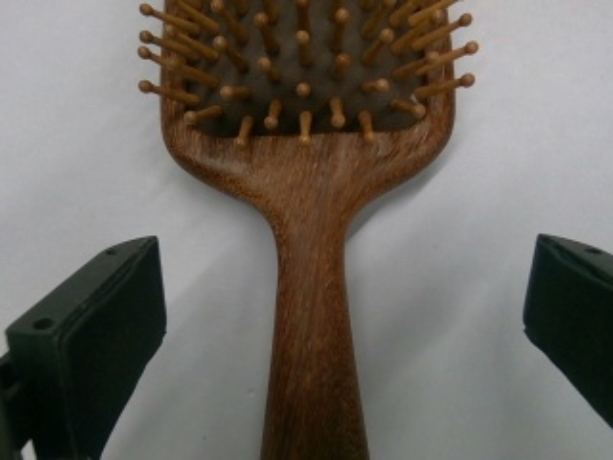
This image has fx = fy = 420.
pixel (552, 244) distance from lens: 8 centimetres
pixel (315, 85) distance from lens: 9 centimetres
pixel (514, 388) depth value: 11 centimetres
